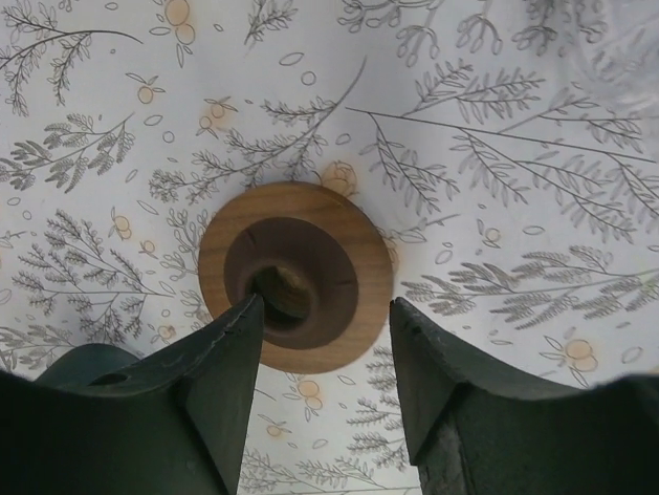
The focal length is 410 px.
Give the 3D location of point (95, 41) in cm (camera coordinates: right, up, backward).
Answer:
(-11.6, 10.2, -20.2)

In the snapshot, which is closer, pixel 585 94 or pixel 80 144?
pixel 585 94

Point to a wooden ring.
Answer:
(295, 277)

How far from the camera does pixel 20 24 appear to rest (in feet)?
0.69

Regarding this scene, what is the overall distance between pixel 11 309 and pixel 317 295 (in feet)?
0.76

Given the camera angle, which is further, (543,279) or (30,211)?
(30,211)

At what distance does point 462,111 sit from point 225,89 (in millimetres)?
108

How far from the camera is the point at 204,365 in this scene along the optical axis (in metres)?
0.08

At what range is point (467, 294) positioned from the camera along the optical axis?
0.19 meters

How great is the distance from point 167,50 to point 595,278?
0.22 meters

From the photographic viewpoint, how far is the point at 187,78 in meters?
0.20

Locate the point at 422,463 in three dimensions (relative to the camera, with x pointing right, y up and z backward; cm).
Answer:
(2.2, -5.1, -9.6)

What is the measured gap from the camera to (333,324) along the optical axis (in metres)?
0.20

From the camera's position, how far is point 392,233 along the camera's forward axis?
19.2 cm

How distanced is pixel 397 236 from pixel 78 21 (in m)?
0.19

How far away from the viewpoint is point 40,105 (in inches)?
8.73

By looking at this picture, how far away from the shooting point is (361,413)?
0.749 ft
